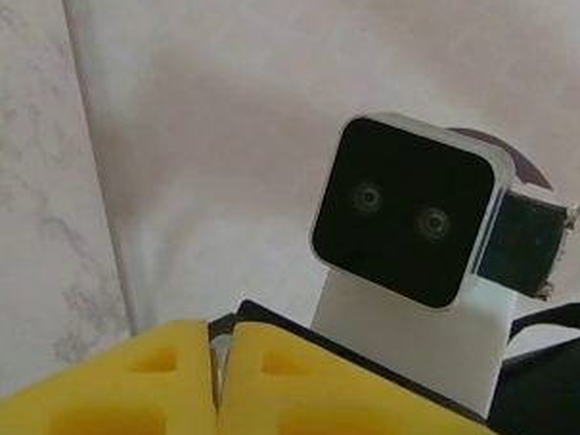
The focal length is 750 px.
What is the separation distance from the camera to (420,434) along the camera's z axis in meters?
0.071

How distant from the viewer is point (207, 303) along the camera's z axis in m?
0.745

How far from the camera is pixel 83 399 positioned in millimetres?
74

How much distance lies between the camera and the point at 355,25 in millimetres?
732

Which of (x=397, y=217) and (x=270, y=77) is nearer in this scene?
(x=397, y=217)

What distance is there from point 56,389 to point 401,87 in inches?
26.92

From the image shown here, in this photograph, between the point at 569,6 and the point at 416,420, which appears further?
the point at 569,6

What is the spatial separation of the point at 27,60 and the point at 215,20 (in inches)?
8.92

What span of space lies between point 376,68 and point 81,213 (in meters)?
0.315

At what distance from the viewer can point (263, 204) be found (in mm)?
740

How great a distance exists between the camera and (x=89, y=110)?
0.752m

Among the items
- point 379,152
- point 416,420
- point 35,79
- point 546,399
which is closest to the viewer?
point 416,420

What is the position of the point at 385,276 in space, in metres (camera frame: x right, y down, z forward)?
(0.023, 0.014, 0.194)

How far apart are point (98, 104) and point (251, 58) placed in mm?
164

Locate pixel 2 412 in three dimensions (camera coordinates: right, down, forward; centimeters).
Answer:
(-2.7, 1.9, 7.1)

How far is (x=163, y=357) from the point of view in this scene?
0.275 feet

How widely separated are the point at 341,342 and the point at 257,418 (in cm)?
12.9

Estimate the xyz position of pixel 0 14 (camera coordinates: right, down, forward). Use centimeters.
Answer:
(-21.8, -15.2, 53.3)

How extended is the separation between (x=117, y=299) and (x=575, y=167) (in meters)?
0.441

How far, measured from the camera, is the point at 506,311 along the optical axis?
0.193 metres

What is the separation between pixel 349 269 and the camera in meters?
0.197

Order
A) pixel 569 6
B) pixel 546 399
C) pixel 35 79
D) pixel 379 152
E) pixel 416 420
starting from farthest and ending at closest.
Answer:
1. pixel 569 6
2. pixel 35 79
3. pixel 546 399
4. pixel 379 152
5. pixel 416 420

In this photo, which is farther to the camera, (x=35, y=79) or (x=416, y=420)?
(x=35, y=79)
